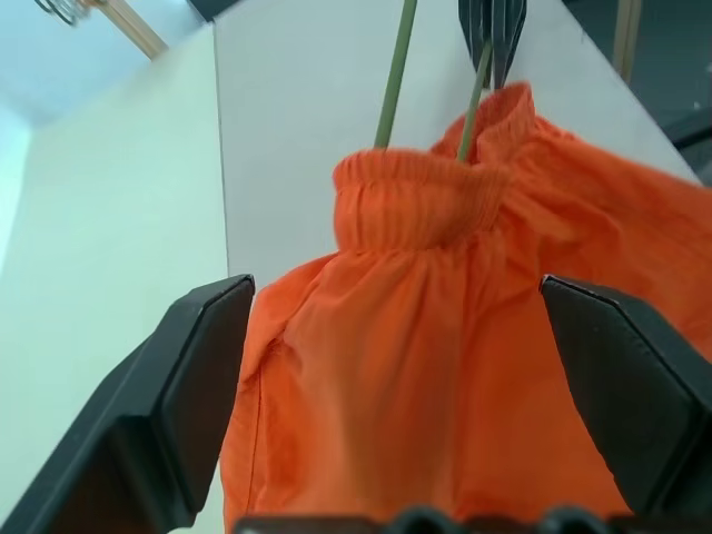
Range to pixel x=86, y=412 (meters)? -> 0.060
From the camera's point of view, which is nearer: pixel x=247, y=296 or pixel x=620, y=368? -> pixel x=620, y=368
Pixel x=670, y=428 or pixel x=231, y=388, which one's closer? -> pixel x=670, y=428
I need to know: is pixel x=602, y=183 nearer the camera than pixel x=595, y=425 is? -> no
